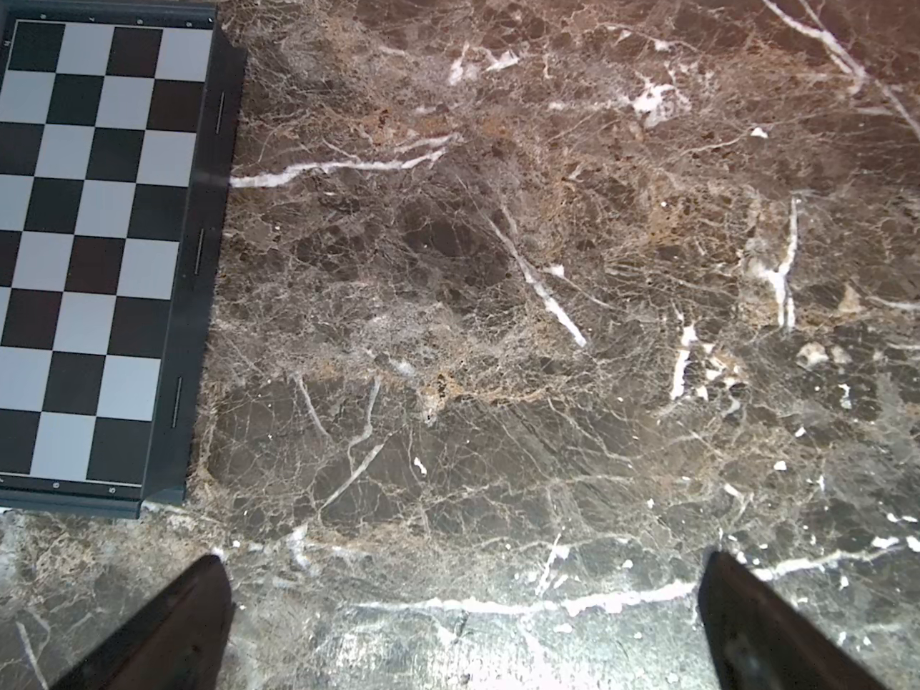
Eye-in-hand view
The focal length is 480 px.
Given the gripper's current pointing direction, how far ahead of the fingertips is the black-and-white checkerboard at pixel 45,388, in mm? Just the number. 128
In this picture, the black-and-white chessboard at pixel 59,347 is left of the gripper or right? left
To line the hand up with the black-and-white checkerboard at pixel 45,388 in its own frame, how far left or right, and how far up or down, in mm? left by 200; down by 50
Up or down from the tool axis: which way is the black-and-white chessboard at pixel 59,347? down
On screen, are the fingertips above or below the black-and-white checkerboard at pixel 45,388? Below
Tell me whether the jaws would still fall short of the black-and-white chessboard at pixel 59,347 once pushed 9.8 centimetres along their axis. Yes
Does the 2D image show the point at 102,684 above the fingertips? No
